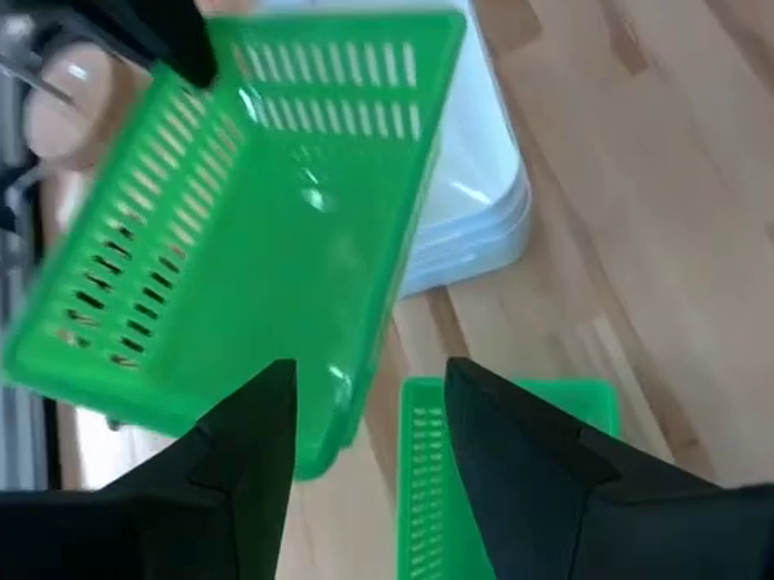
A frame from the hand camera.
Q: How far is the green basket seen at [223, 268] in front of your fingers, counting only the gripper's forward direction? Round it.
A: 0.11 m
Q: On which side, left or right, of the fingers is the green basket seen at [223, 268]?
A: left
